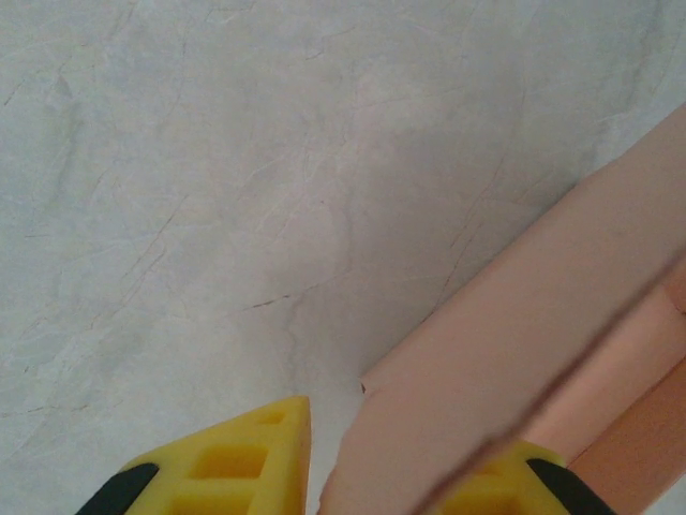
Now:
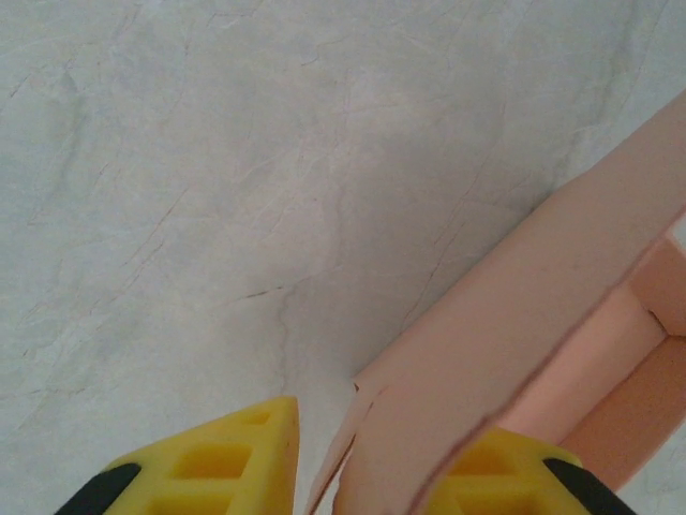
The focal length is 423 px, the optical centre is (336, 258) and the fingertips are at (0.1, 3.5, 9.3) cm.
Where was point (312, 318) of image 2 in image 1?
[321, 327]
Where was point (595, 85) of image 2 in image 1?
[624, 69]
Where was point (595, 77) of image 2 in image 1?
[624, 60]
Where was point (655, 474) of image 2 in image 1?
out of view
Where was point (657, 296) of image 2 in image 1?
out of view
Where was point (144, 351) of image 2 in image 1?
[147, 365]
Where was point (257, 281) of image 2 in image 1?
[264, 290]
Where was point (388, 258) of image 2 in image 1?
[401, 262]
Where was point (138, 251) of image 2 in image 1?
[139, 261]
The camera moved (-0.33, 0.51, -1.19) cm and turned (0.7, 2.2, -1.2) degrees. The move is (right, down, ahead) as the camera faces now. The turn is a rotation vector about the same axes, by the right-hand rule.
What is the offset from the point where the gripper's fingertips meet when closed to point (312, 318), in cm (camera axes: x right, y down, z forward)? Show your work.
Same point in image 1: (321, 327)
Lens distortion: small
Without the rotation = (321, 327) rotated by (-0.7, -2.2, 1.2) degrees = (303, 332)
Shift in y = 332 - 318 = 14 px
Pixels from centre = 332 - 258 = 74 px
Depth = (focal length * move down - pixels from centre * move ahead) / shift = (423 * 0.51 - 74 * (-1.19)) / 14 = (215.73 - (-88.06)) / 14 = 303.79 / 14 = 21.7 cm
Right of the camera = (x - centre x) * depth / focal length = (312 - 336) * 21.7 / 423 = -1.2 cm
Down from the camera = (y - centre y) * depth / focal length = (318 - 258) * 21.7 / 423 = 3.1 cm
From the fingertips = (right, down, depth) - fingertips = (-1.2, 3.1, 21.7) - (0.1, 3.5, 9.3) = (-1.3, -0.4, 12.4) cm
Would the fingertips close on that exact spot? no
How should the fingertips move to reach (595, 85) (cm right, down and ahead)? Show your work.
Same point in image 1: (624, 69)
Lens distortion: small
Without the rotation = (624, 69) rotated by (-0.7, -2.2, 1.2) degrees = (603, 85)
Shift in x = 603 - 595 = 8 px, too small to triangulate
Estimated depth: about 23.9 cm
Right of the camera: about 14.8 cm
Down from the camera: about -10.0 cm
From the fingertips = (right, down, depth) - fingertips = (14.8, -10.0, 23.9) - (0.1, 3.5, 9.3) = (14.7, -13.5, 14.6) cm
Would the fingertips close on that exact spot? no
